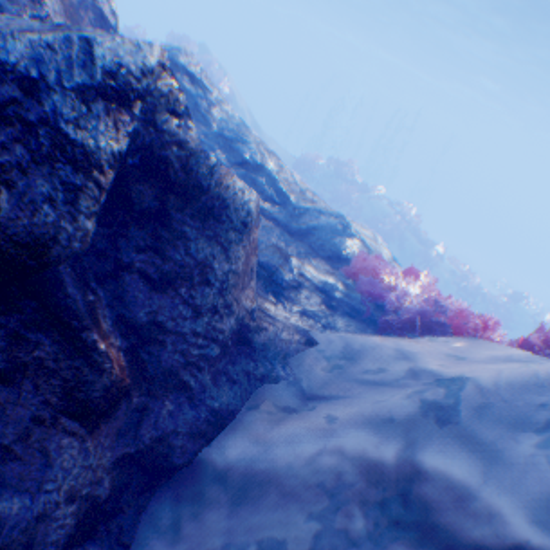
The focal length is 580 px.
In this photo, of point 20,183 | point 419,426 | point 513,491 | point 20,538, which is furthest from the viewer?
point 419,426

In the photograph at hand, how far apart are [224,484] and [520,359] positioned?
2673mm

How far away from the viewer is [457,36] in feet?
140

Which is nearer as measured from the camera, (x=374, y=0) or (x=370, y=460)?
(x=370, y=460)

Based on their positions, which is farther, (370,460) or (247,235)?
(247,235)

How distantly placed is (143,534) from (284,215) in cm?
429

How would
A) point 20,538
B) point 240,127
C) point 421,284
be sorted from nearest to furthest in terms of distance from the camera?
point 20,538 → point 421,284 → point 240,127

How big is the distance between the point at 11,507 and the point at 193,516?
1.30m

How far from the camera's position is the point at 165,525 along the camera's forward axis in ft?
12.5

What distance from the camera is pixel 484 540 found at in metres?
3.58

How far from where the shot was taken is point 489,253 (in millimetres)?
78914

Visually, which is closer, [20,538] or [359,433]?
[20,538]

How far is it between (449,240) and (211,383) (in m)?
63.7

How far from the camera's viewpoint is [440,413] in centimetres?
424

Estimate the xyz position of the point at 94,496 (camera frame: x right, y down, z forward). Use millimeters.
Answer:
(-1158, 1430, 3467)

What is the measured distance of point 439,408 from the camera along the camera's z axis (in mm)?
4272

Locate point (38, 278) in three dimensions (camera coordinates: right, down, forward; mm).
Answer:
(-1363, 51, 3357)

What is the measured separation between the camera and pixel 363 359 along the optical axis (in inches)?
202

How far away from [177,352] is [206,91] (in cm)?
428

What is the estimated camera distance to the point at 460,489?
383 centimetres

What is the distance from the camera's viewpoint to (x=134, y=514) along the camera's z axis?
3.76 m

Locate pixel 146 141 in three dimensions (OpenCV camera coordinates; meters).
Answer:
(-0.75, -0.73, 3.57)

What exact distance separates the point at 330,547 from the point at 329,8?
57813 mm
